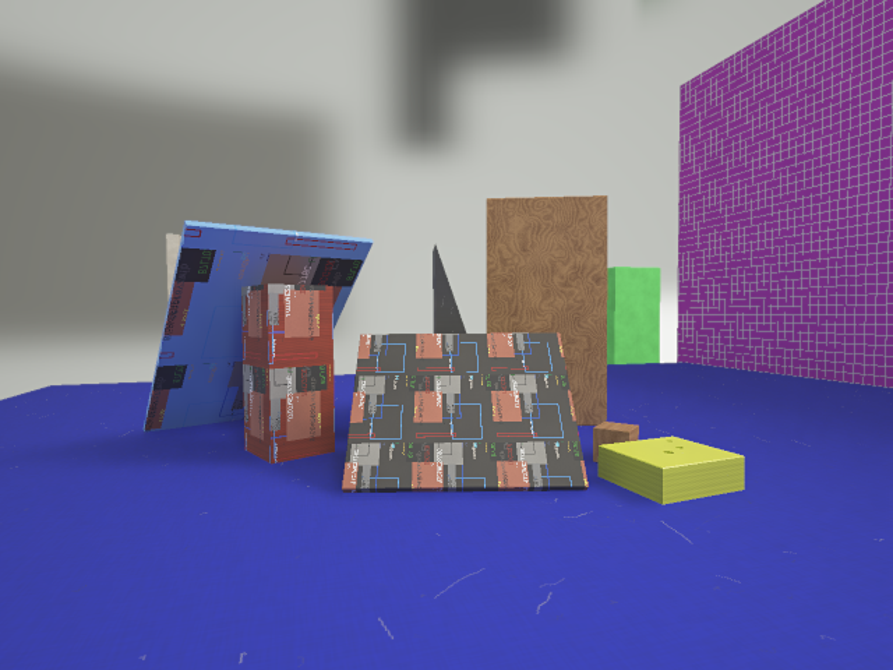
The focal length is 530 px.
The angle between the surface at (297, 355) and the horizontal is 90°.
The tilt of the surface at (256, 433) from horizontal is 90°.
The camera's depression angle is 2°.
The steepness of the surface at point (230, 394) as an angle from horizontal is 46°.
